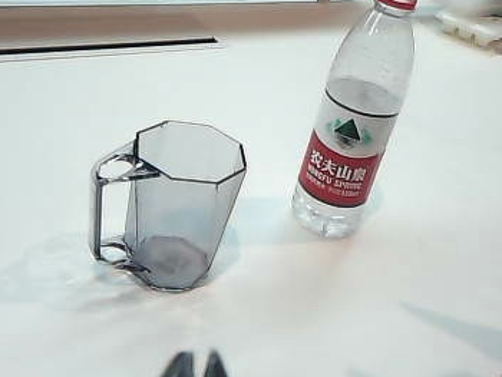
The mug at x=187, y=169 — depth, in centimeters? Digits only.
48.2
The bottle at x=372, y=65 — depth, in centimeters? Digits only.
49.7
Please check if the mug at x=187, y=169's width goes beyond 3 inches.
Yes.
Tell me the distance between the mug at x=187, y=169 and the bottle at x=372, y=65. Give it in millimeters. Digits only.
161
